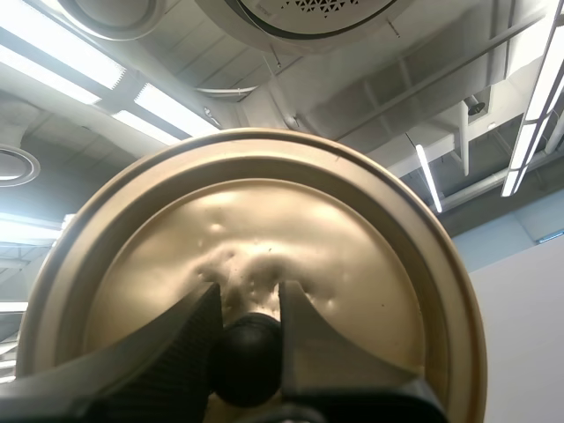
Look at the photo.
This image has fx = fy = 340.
depth at the spot at (x=85, y=167): 8.5 feet
depth at the spot at (x=414, y=18): 4.5 feet
depth at the spot at (x=475, y=196): 11.5 feet
depth at the spot at (x=86, y=50): 3.3 feet
depth at the spot at (x=85, y=194): 8.9 feet
